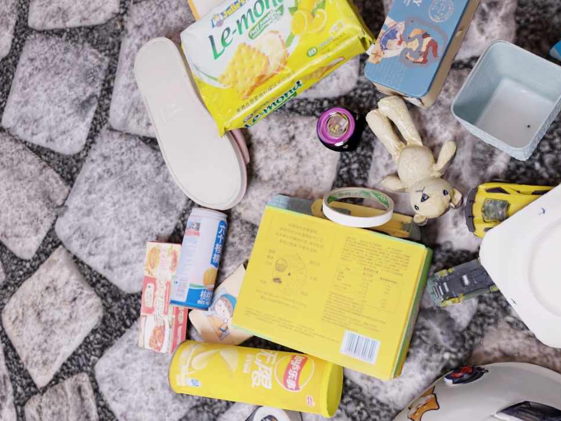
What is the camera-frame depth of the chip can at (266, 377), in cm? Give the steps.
Edge pixels: (170, 362), (341, 389)
True size across the line of sight: about 21.9 cm
Size in pixels = sqrt((341 - 170)^2 + (389 - 362)^2) = 173 px
Focal length: about 540 px
Distance = focal length * true size / size in pixels = 540 * 21.9 / 173 = 68.4 cm
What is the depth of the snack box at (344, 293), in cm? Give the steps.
Edge pixels: (246, 268), (417, 316)
True size across the line of sight: about 21.3 cm
Size in pixels = sqrt((417 - 246)^2 + (316 - 268)^2) = 178 px
Distance = focal length * true size / size in pixels = 540 * 21.3 / 178 = 64.6 cm
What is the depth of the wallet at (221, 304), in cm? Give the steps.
Edge pixels: (238, 266), (238, 344)
True size across the line of sight: about 10.8 cm
Size in pixels = 344 - 266 = 78 px
Distance = focal length * true size / size in pixels = 540 * 10.8 / 78 = 74.8 cm
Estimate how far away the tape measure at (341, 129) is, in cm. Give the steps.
Edge pixels: (316, 129), (364, 129)
True size across the line of sight: about 6.1 cm
Size in pixels = 364 - 316 = 48 px
Distance = focal length * true size / size in pixels = 540 * 6.1 / 48 = 68.6 cm
